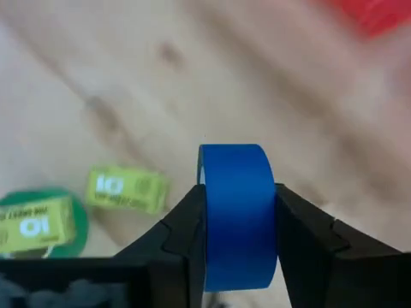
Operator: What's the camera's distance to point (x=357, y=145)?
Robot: 0.186 metres
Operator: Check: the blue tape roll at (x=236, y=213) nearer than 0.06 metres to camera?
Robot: No
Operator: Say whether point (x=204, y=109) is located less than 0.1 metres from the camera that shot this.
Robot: No
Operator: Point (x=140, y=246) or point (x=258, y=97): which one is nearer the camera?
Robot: Point (x=140, y=246)
